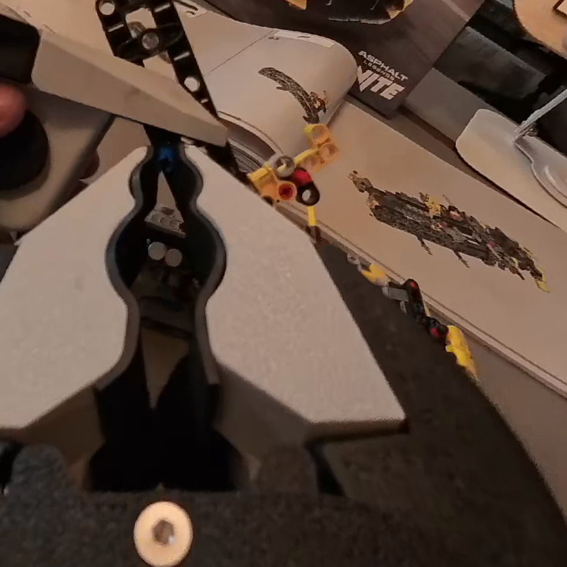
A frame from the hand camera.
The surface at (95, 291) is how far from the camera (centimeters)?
Roughly 8 centimeters from the viewpoint.

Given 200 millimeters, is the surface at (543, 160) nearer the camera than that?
No

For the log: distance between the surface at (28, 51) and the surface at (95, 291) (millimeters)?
Straight line: 71 millimeters.

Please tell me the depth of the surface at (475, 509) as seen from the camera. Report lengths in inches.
The depth is 3 inches.

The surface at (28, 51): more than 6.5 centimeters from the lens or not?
Yes

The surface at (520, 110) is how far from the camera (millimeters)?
2270 millimeters or so.

